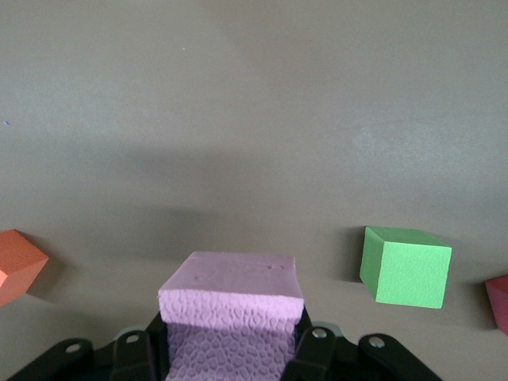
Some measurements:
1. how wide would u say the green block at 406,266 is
0.081 m
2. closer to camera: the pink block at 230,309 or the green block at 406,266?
the pink block
